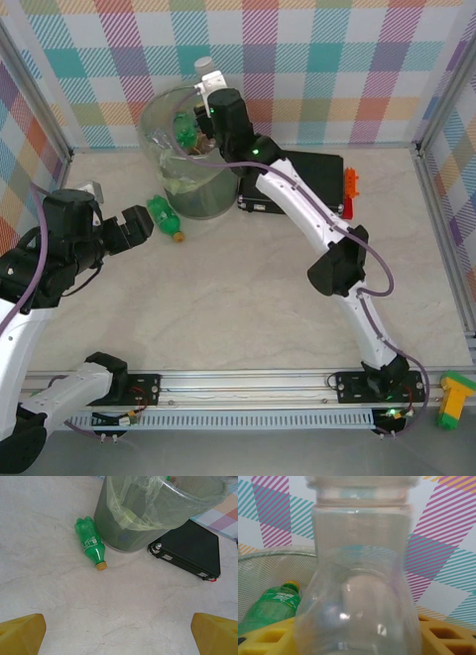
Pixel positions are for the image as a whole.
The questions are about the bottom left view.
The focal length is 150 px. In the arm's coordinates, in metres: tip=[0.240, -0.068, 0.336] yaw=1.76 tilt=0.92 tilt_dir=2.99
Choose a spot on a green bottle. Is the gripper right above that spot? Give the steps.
Green bottle: pixel (90, 542)
Spot straight below the gripper: (66, 624)
Error right in the image: about 0.033 m
Error up in the image: about 0.209 m
Image right, in the arm's axes = (cos(yaw), sin(yaw)) = (cos(1.76), sin(1.76)) = (-0.188, 0.982)
Image up, in the arm's axes = (-sin(yaw), cos(yaw)) = (-0.982, -0.188)
Move = error right * image right + error up * image up = 0.033 * (-0.188, 0.982) + 0.209 * (-0.982, -0.188) = (-0.211, -0.007) m
New position = tip + move = (0.240, -0.068) + (-0.211, -0.007) = (0.029, -0.075) m
Length of the move = sqrt((-0.211)^2 + (-0.007)^2) = 0.211 m
Lined up (within 0.02 m)? 0.211 >= 0.02, so no
